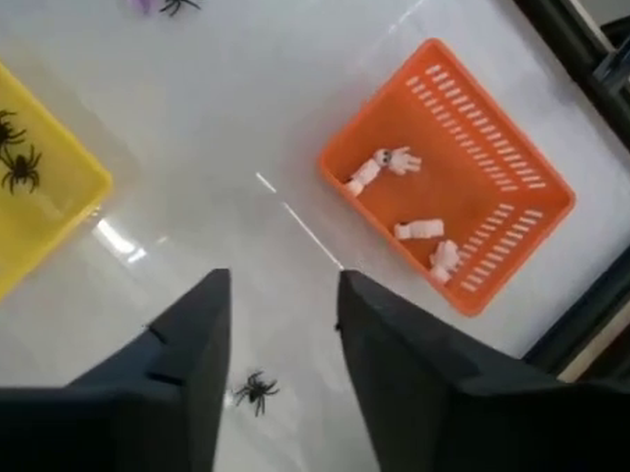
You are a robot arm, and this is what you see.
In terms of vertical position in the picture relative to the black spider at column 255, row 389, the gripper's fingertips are further up.
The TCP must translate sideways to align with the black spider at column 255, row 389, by 9 mm left.
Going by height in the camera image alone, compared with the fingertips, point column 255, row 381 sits lower.
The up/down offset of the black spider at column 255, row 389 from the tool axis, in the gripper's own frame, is 187 mm down.
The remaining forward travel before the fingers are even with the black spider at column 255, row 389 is 182 mm.
